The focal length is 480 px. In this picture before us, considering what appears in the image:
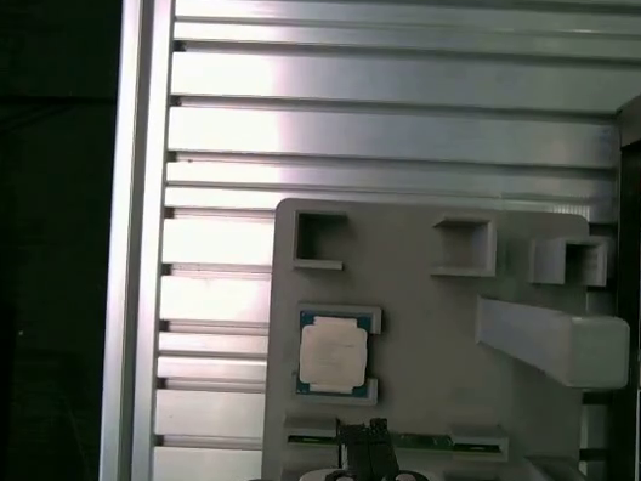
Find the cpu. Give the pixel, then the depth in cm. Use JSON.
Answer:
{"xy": [335, 354], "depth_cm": 31.3}

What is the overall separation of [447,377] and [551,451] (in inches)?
3.49

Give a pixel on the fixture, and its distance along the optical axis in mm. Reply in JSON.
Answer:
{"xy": [436, 349], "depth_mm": 325}

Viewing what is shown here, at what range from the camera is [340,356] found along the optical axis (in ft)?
1.025

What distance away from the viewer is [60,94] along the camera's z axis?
3.980 ft

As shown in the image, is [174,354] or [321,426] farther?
[174,354]

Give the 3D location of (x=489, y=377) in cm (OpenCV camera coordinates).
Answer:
(11.6, 9.4, 32.3)

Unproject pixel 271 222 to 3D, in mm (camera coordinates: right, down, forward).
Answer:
(-34, -12, 342)

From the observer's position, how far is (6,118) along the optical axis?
122.2 centimetres

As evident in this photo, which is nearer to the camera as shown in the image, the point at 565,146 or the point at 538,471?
the point at 538,471

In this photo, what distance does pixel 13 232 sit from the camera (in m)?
1.214

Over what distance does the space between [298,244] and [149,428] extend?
171 mm

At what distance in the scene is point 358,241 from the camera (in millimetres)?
331

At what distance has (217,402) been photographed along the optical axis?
0.334 m

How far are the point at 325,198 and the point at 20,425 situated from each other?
1230 millimetres

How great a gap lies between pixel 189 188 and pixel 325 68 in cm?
12.9

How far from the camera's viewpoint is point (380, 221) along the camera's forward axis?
1.090ft

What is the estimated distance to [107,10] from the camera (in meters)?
1.222

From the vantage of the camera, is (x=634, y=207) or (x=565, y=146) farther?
(x=565, y=146)
